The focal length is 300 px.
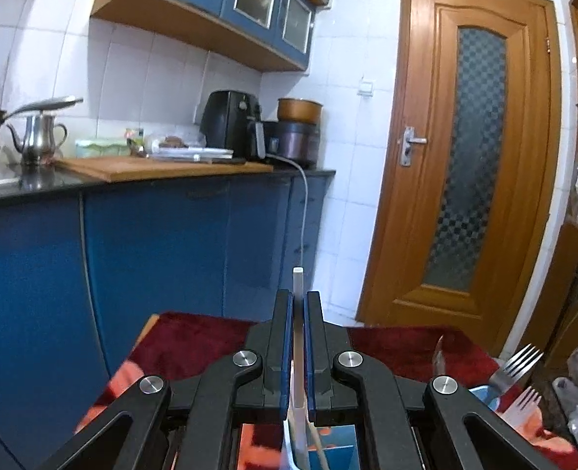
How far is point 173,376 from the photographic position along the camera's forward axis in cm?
32.7

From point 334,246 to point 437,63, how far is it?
1076 mm

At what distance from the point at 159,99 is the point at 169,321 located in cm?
100.6

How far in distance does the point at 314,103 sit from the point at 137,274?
1.094m

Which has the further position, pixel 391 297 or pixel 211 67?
pixel 391 297

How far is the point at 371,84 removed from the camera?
4.370 ft

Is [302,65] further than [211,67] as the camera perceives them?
Yes

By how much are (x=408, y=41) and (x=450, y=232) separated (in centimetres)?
92.3

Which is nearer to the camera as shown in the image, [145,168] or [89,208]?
[89,208]

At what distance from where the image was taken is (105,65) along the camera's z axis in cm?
81.5

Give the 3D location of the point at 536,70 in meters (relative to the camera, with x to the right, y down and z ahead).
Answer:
(1.155, -0.754, 0.894)

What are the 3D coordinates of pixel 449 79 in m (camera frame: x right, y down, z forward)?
(0.719, -0.696, 1.089)

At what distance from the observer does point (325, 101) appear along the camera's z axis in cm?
147.0

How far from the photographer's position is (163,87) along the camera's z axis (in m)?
1.071

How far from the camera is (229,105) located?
3.485 feet

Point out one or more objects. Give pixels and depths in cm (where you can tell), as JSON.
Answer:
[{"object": "fork", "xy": [516, 363], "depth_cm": 20.4}, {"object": "pale chopstick", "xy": [296, 287]}, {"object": "counter", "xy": [38, 179]}, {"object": "wooden door", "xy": [464, 159], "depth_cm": 116.4}]

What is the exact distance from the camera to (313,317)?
0.104 metres

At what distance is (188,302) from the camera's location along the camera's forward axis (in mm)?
841
